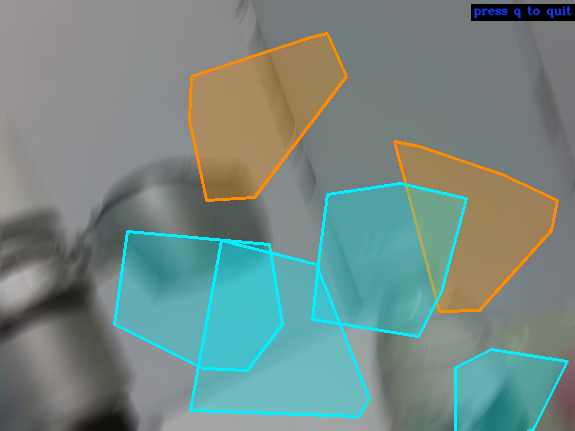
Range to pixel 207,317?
About 34.9 in
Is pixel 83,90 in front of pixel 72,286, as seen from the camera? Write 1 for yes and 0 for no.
0
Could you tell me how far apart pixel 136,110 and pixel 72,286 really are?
About 20.8 in
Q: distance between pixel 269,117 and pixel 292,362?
About 11.2 in
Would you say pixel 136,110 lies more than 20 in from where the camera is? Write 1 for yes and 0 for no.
1
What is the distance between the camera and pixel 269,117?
About 36.5 in
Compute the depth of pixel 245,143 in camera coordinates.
About 36.0 in
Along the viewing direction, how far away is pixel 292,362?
About 34.0 in
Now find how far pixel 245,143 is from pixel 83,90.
About 7.3 in
